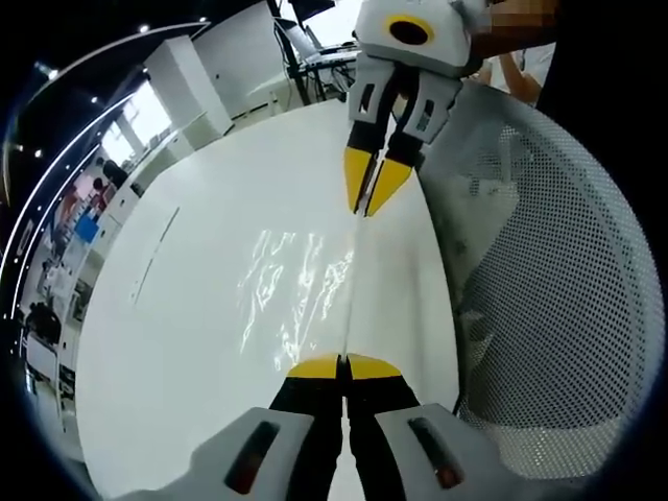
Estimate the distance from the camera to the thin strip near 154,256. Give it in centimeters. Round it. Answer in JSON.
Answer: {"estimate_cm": 40}
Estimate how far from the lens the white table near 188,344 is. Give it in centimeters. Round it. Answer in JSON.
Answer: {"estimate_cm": 24}
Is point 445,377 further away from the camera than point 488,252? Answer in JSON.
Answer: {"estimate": false}
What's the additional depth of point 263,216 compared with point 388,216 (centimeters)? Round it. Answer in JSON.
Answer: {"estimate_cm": 7}
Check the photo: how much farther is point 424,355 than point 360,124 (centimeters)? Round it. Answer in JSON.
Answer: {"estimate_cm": 3}
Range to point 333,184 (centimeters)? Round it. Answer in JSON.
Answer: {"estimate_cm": 35}
